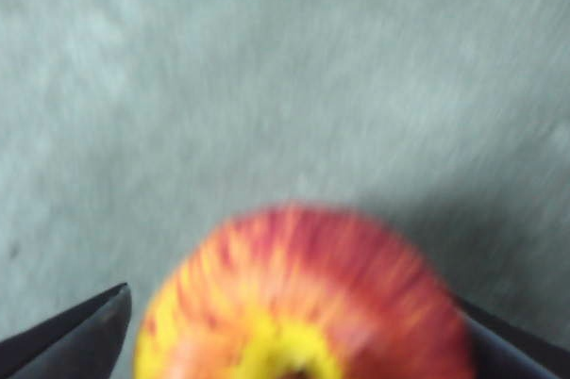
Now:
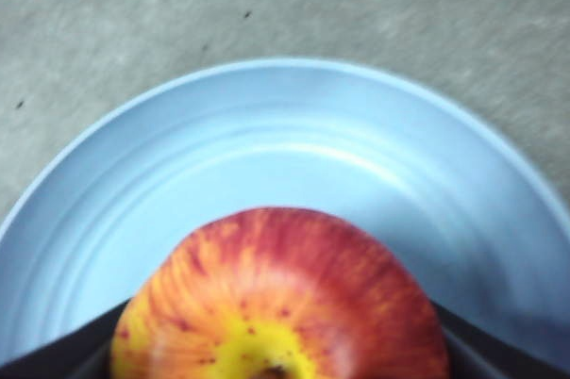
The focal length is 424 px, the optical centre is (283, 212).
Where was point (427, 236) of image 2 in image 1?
out of view
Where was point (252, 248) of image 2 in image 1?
moved
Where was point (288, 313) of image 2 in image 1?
moved
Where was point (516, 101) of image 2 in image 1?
out of view
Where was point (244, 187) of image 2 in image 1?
out of view
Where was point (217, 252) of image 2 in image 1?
moved
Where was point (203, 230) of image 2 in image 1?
moved
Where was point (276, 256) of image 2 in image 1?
moved
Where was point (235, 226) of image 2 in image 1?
moved
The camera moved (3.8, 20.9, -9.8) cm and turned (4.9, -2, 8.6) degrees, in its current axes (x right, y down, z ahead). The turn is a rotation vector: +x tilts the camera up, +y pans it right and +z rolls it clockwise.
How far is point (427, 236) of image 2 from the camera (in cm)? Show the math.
Match in image 1: out of view, so can't triangulate
Depth ≈ 14.7 cm
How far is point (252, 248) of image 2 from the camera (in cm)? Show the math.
Match in image 1: it moved, so can't triangulate
Depth ≈ 8.3 cm
